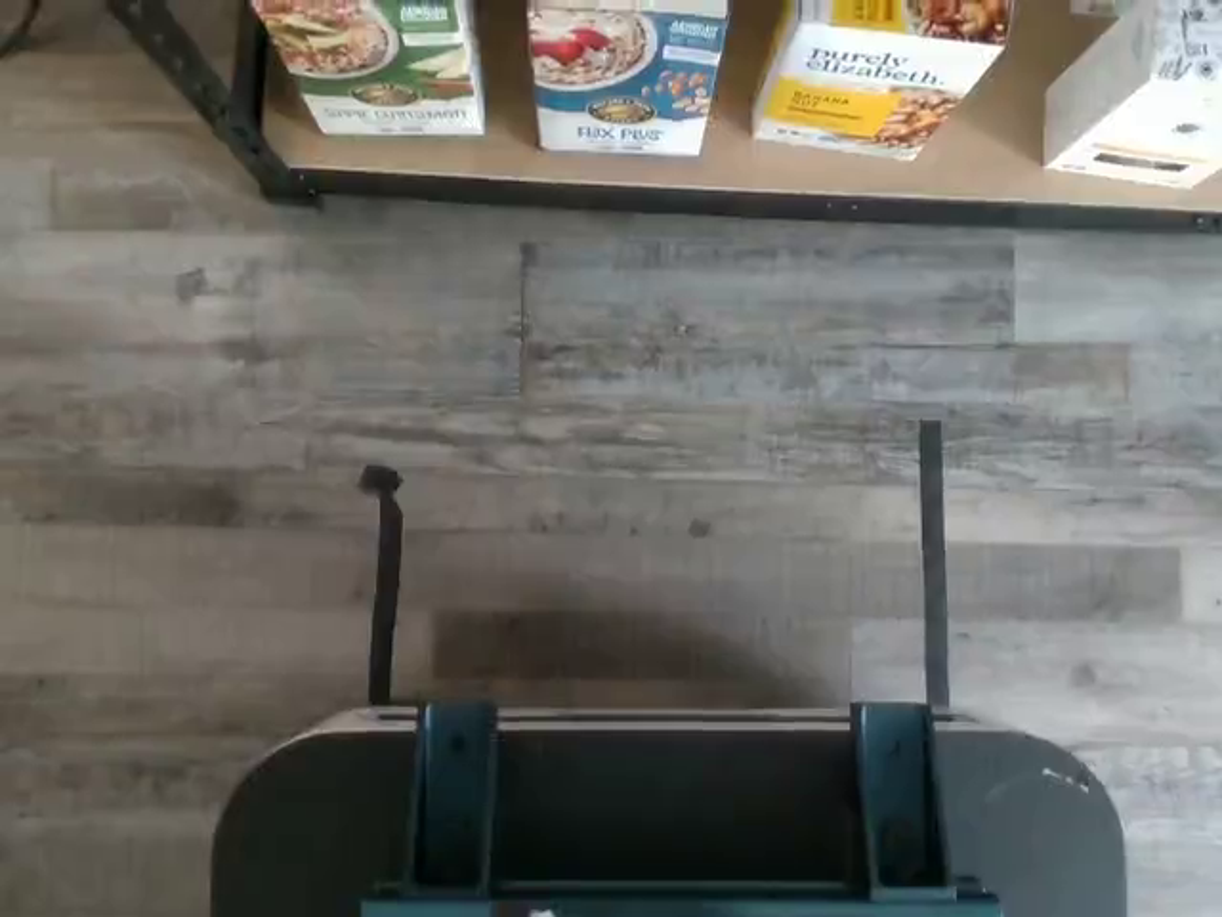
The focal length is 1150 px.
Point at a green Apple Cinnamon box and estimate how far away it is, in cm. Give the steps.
Location: (384, 67)
Edge pixels: (287, 67), (478, 67)
Span in pixels = 478 - 287 = 191 px
Actual span ~ 12.9 cm
Distance from the camera = focal length * actual span / span in pixels = 1150 * 12.9 / 191 = 77.7 cm
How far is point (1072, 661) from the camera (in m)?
0.97
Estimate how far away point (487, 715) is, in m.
0.62
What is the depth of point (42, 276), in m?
0.98
